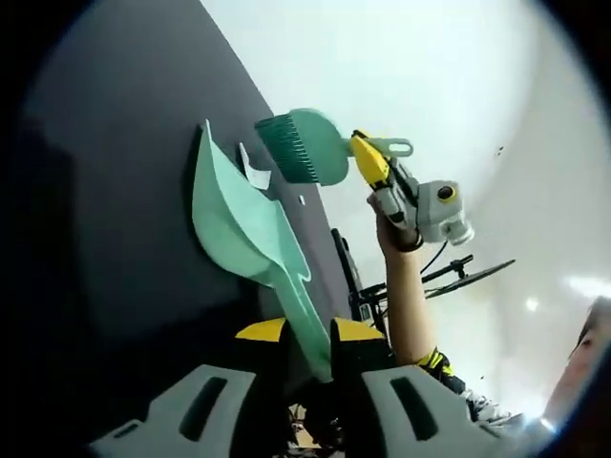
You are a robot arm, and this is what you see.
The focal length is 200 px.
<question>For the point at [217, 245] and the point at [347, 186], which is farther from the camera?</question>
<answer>point at [347, 186]</answer>
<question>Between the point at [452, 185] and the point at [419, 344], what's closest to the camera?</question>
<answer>point at [452, 185]</answer>
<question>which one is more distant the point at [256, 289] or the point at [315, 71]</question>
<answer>point at [315, 71]</answer>
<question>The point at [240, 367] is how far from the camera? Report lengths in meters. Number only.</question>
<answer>0.061</answer>
